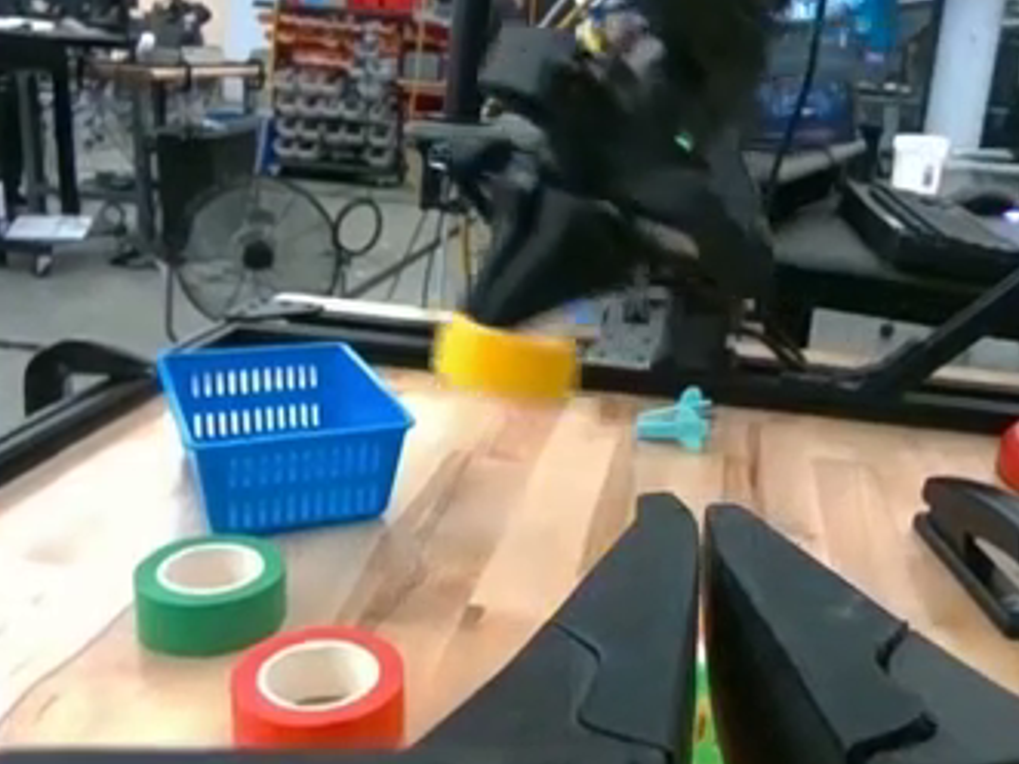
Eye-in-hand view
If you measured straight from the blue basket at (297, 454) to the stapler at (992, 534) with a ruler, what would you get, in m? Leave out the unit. 0.340
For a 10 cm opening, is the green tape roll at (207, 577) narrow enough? Yep.
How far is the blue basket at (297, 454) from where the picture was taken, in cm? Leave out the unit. 48.9
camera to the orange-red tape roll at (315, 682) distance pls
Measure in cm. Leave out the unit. 37.3
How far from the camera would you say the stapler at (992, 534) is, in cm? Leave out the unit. 47.8
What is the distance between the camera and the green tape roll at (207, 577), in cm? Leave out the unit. 43.3
